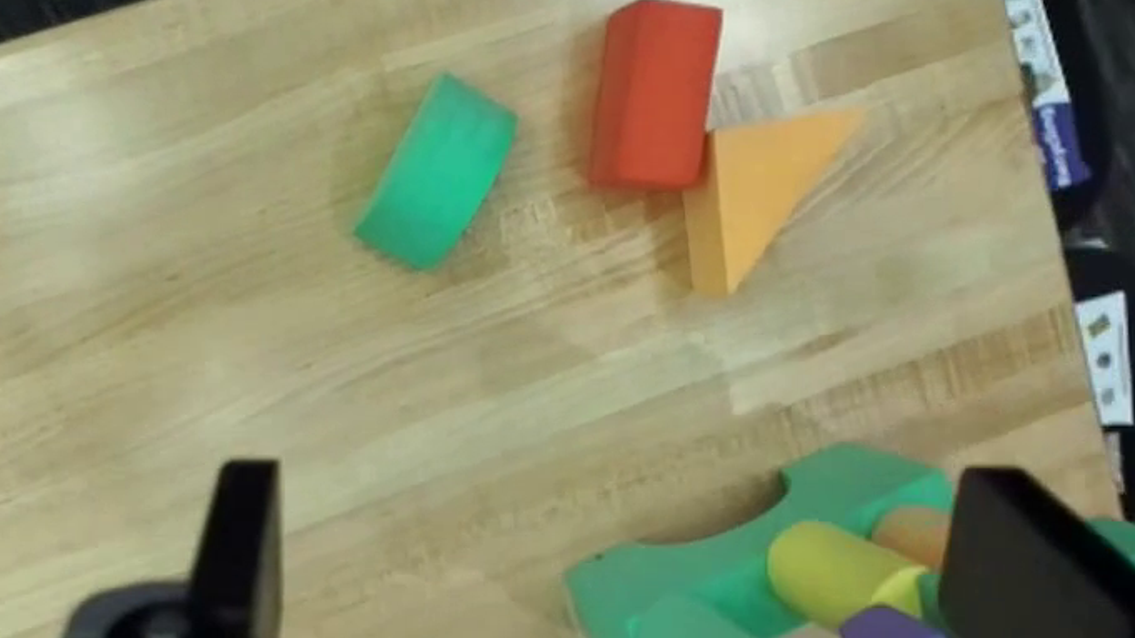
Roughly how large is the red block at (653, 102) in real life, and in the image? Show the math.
Real span ≈ 7.7 cm
Opposite edges: (642, 188), (667, 0)
Span in the image = sqrt((667 - 642)^2 + (188 - 0)^2) = 190 px
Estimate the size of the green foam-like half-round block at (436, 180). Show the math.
Real span ≈ 7.6 cm
Opposite edges: (395, 257), (483, 95)
Span in the image = sqrt((483 - 395)^2 + (257 - 95)^2) = 184 px
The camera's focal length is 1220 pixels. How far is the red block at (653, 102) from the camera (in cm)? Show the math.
Depth = focal length * real span / span in the image = 1220 * 7.7 / 190 = 49.4 cm
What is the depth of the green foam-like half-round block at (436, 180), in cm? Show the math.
Depth = focal length * real span / span in the image = 1220 * 7.6 / 184 = 50.4 cm
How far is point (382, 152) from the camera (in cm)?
52.7
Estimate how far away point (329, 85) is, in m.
0.518
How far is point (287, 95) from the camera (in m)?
0.515
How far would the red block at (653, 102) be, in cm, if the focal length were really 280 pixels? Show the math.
Depth = focal length * real span / span in the image = 280 * 7.7 / 190 = 11.3 cm
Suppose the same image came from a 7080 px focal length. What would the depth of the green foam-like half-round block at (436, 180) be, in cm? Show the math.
Depth = focal length * real span / span in the image = 7080 * 7.6 / 184 = 292.4 cm
